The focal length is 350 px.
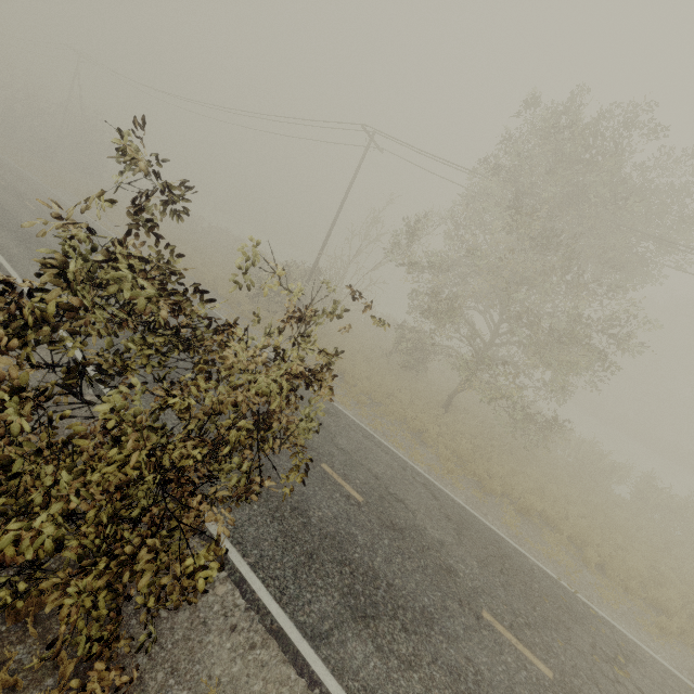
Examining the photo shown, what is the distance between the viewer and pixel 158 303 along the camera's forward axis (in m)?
3.19

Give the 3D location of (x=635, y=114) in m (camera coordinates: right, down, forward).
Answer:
(10.46, -8.42, 12.56)

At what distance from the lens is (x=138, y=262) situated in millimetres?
4227

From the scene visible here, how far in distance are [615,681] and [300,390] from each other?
1120 cm

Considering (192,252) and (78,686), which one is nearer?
(78,686)

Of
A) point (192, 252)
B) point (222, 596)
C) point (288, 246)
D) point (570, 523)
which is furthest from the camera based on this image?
point (288, 246)

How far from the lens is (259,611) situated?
5.89 m

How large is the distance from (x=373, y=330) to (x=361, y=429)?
17.7 m

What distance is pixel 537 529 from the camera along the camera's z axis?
39.9ft

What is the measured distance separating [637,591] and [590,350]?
25.3 feet

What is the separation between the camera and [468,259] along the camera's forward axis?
55.4 feet

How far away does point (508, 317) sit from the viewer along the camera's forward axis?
49.7 feet

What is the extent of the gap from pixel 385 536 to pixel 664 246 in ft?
48.8

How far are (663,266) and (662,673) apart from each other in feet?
46.4

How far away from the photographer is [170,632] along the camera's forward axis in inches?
204

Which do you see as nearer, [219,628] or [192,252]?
[219,628]

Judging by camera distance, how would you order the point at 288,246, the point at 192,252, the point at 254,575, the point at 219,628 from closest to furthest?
the point at 219,628, the point at 254,575, the point at 192,252, the point at 288,246

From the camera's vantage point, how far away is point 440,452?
14172 mm

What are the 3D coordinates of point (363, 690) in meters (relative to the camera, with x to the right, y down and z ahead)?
(0.26, 5.34, 5.40)

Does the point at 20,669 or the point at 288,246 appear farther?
the point at 288,246

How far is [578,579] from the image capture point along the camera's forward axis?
1055cm

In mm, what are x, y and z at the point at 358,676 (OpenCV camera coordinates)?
(182, 5253, 5539)
